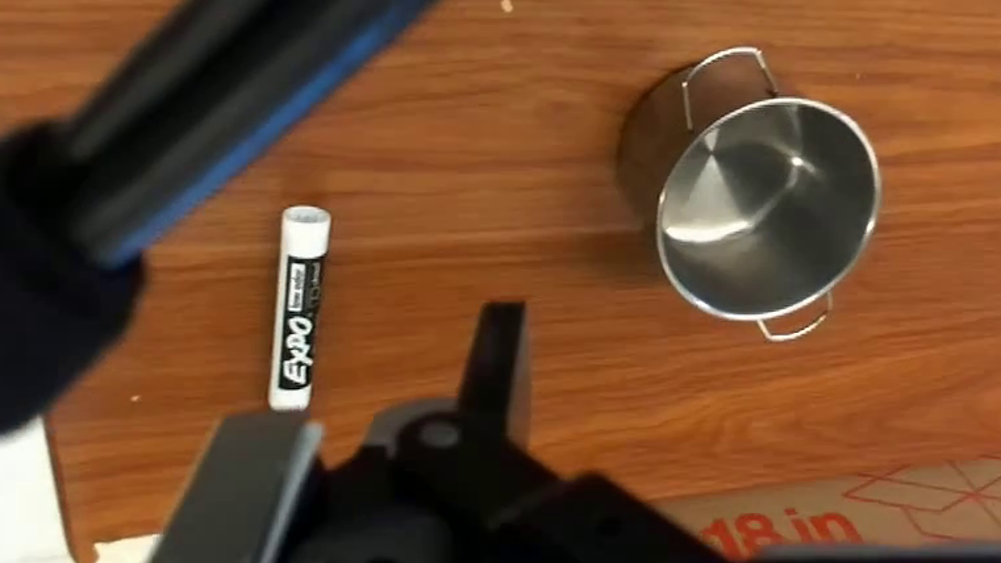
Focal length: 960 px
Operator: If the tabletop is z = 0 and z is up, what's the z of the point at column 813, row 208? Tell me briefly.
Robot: It's 0.9 inches up.
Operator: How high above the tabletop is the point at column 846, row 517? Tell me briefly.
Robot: Its height is 1.2 inches.
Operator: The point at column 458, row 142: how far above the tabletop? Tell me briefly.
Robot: Its height is 0.0 inches.
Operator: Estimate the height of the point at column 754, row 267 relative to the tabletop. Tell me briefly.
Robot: Its height is 1.0 inches.
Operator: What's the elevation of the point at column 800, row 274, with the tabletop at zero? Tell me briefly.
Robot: It's 1.7 inches up.
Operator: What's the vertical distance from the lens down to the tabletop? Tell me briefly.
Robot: It's 14.7 inches up.
